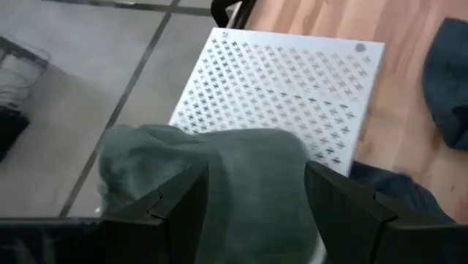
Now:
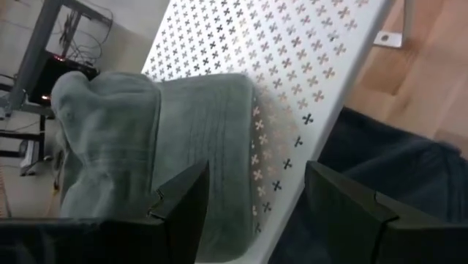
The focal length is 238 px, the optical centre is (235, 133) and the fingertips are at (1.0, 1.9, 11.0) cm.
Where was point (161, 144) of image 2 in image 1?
[237, 186]
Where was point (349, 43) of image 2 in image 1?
[356, 111]
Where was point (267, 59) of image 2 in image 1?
[296, 118]
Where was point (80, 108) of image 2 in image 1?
[156, 157]
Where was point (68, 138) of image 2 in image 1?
[132, 186]
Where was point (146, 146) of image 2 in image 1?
[220, 187]
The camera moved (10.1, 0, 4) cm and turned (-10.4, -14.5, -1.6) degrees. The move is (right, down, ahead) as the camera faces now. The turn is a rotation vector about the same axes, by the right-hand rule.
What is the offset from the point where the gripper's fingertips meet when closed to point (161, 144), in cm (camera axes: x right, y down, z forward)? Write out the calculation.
Match in image 1: (237, 186)
Lens distortion: small
Without the rotation = (237, 186) rotated by (10.4, 14.5, 1.6) degrees = (297, 144)
Disparity in x = 297 - 161 = 136 px
Pixels from centre = 297 - 235 = 62 px
Depth = (focal length × move right - pixels from centre × move ahead) / disparity = (238 × 10.1 - 62 × 4) / 136 = (2403.8 - 248) / 136 = 2155.8 / 136 = 15.9 cm
Right of the camera = (x - centre x) × depth / focal length = (161 - 235) × 15.9 / 238 = -4.9 cm
Down from the camera = (y - centre y) × depth / focal length = (144 - 133) × 15.9 / 238 = 0.7 cm
Offset = (right, down, depth) - fingertips = (-4.9, 0.7, 15.9) - (1.0, 1.9, 11.0) = (-5.9, -1.2, 4.9) cm
If I closed now, would that point be between the fingertips? no
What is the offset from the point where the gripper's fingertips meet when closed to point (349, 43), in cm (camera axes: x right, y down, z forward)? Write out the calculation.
Match in image 1: (356, 111)
Lens distortion: small
Without the rotation = (356, 111) rotated by (10.4, 14.5, 1.6) degrees = (454, 62)
Disparity in x = 454 - 349 = 105 px
Pixels from centre = 454 - 235 = 219 px
Depth = (focal length × move right - pixels from centre × move ahead) / disparity = (238 × 10.1 - 219 × 4) / 105 = (2403.8 - 876) / 105 = 1527.8 / 105 = 14.6 cm
Right of the camera ≈ 7.1 cm
Down from the camera ≈ -5.6 cm
Offset = (right, down, depth) - fingertips = (7.1, -5.6, 14.6) - (1.0, 1.9, 11.0) = (6.1, -7.5, 3.6) cm
If I closed now, would that point be between the fingertips? no
